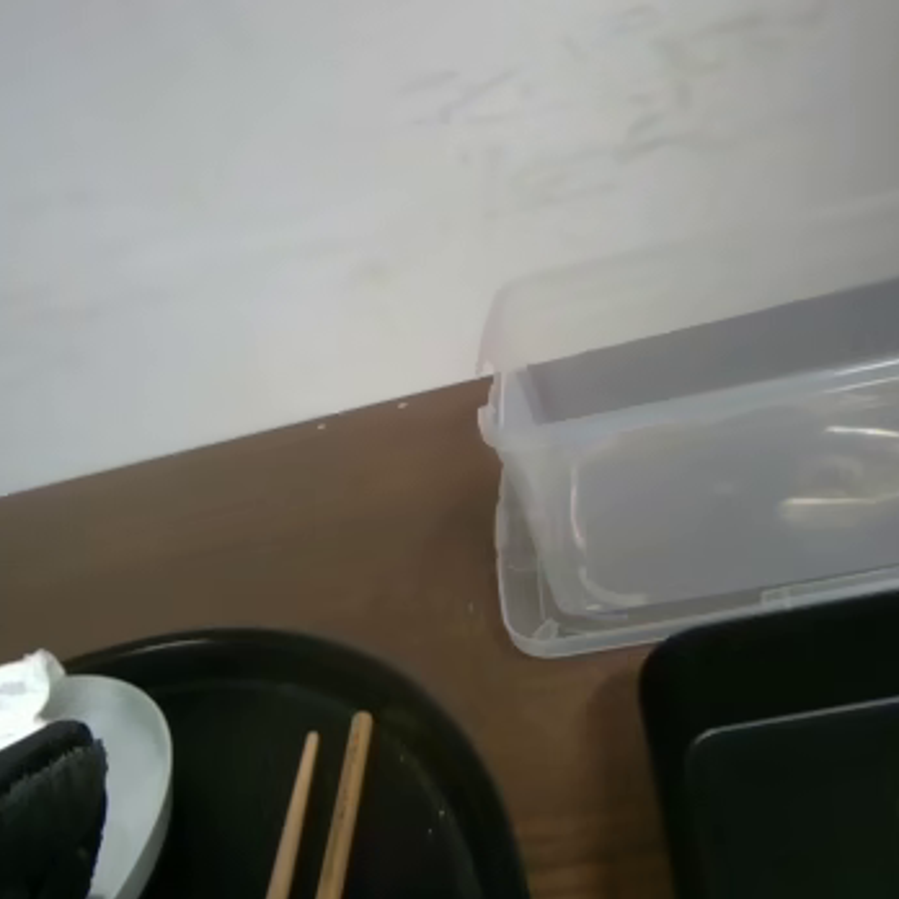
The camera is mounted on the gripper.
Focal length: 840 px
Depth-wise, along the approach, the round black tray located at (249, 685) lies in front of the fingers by two hundred thirty millimetres.
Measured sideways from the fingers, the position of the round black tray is one hundred thirteen millimetres left.
